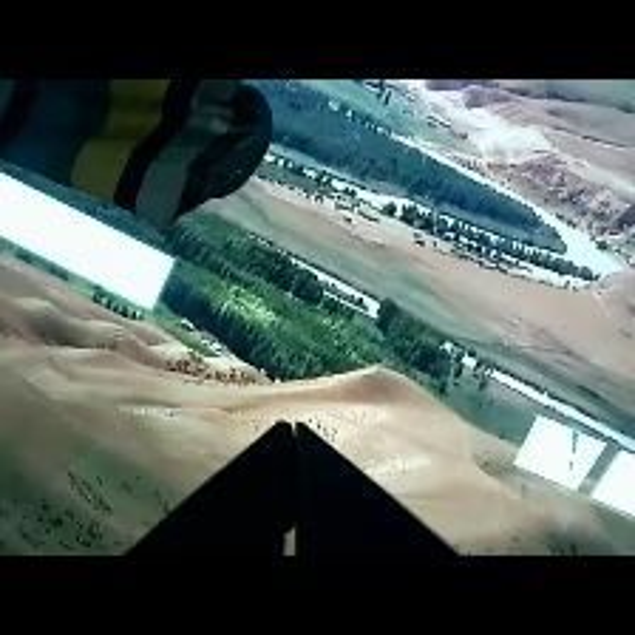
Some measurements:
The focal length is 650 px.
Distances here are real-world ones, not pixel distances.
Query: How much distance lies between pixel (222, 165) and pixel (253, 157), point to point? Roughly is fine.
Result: I get 2 cm.
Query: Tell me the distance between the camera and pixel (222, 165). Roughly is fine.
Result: 40 cm.
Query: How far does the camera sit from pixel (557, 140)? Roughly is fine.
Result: That's 38 cm.
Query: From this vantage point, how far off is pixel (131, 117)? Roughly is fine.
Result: It's roughly 39 cm from the lens.
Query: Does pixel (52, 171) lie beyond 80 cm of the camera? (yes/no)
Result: no
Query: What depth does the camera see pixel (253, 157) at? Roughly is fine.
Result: 40 cm from the camera.
